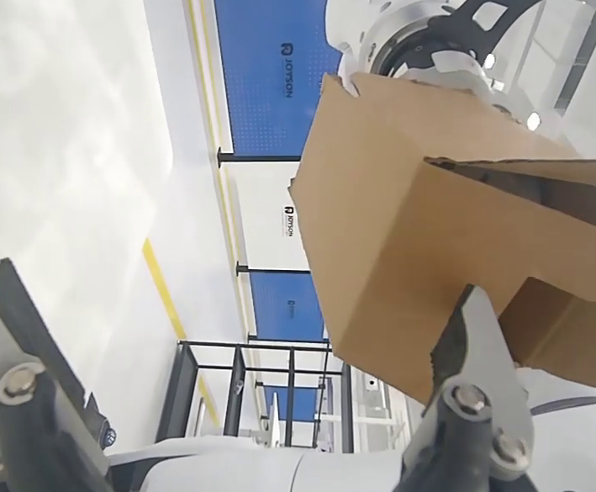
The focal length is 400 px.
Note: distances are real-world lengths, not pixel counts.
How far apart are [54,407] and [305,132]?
11.542ft

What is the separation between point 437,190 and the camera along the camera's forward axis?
120mm

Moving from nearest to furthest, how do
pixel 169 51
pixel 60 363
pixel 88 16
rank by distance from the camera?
pixel 60 363 → pixel 88 16 → pixel 169 51

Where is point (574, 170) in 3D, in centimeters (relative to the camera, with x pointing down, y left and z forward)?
(-2.1, -7.6, 11.8)

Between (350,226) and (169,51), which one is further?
(169,51)

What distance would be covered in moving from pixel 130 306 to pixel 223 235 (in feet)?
6.626

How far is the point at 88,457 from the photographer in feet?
0.231

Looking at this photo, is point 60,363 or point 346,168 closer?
point 60,363

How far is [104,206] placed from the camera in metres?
0.399

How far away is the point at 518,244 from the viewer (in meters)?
0.125

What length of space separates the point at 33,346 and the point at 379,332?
4.35 inches

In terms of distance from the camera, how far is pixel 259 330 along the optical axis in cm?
519.6

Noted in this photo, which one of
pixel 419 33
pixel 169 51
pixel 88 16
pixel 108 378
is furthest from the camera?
pixel 169 51

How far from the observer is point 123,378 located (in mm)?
1714

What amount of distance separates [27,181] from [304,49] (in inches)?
119.77

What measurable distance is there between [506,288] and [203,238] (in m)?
3.071

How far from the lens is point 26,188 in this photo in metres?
0.273

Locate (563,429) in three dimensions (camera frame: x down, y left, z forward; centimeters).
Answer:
(18.0, -26.2, 40.2)

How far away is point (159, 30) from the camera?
2136 millimetres

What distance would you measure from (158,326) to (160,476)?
1796 mm

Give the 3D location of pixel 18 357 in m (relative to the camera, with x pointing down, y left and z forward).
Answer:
(0.022, 0.057, 0.074)

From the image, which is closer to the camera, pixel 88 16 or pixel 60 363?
pixel 60 363

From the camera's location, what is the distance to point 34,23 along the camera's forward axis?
276 millimetres
